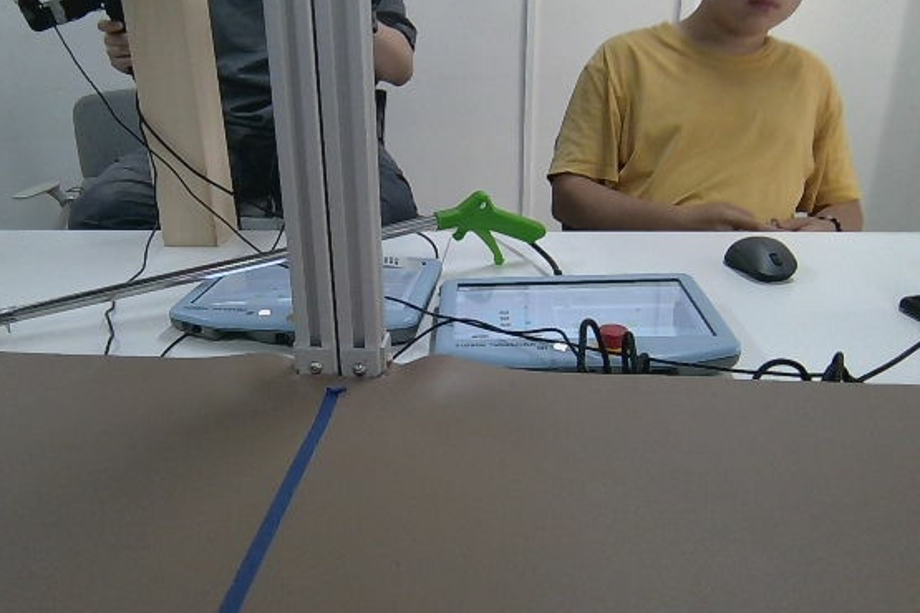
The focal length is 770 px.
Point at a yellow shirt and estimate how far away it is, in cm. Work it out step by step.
Location: (675, 123)
Endpoints: (572, 96), (848, 142)
Apparent span = √((848 − 572)² + (142 − 96)²) = 280 px
Real span ≈ 52.1 cm
Depth = focal length × real span / apparent span = 770 × 52.1 / 280 = 143.3 cm
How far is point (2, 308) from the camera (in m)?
1.015
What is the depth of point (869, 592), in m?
0.350
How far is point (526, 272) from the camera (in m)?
1.034
